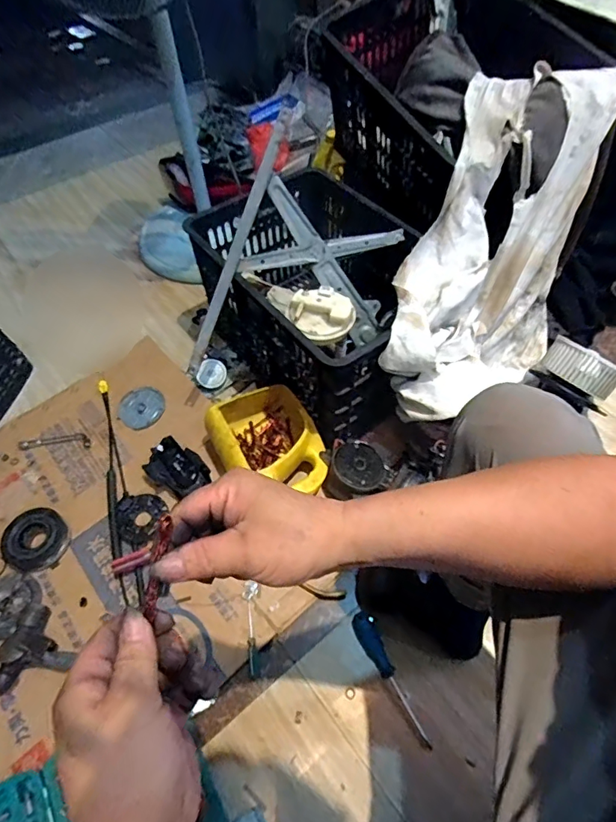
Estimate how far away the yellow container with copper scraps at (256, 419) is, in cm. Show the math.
Edge pixels: (208, 439), (321, 439)
Actual size ≈ 21.0 cm
Size in pixels = 321 - 208 = 113 px
Focal length ≈ 470 px
Distance = focal length · actual size / size in pixels = 470 · 21.0 / 113 = 87.3 cm
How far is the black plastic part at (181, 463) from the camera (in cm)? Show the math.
Edge pixels: (152, 448), (206, 485)
Actual size ≈ 12.1 cm
Size in pixels = √((206 - 152)² + (485 - 448)²) = 65 px
Distance = focal length · actual size / size in pixels = 470 · 12.1 / 65 = 87.5 cm
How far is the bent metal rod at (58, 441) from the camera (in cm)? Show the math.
Edge pixels: (18, 443), (91, 441)
Actual size ≈ 14.8 cm
Size in pixels = √((91 - 18)² + (443 - 441)²) = 73 px
Distance = focal length · actual size / size in pixels = 470 · 14.8 / 73 = 95.3 cm
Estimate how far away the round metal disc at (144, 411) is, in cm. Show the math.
Edge pixels: (117, 409), (165, 409)
Actual size ≈ 10.2 cm
Size in pixels = 165 - 117 = 48 px
Distance = focal length · actual size / size in pixels = 470 · 10.2 / 48 = 99.9 cm
